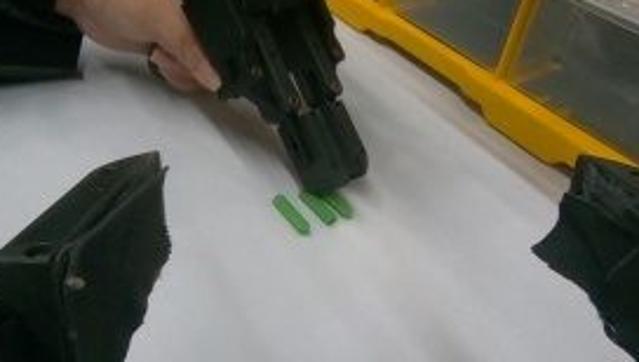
the spot at (635, 78) z distance from camera (meters): 0.26
the spot at (62, 10) z distance from camera (meters): 0.29
the spot at (10, 153) or the spot at (482, 45) farther away: spot at (482, 45)
distance between the spot at (635, 78) and the spot at (8, 111) (meters): 0.35
the spot at (252, 123) depth estimate (meters): 0.31
the spot at (8, 111) z distance from camera (meters): 0.29
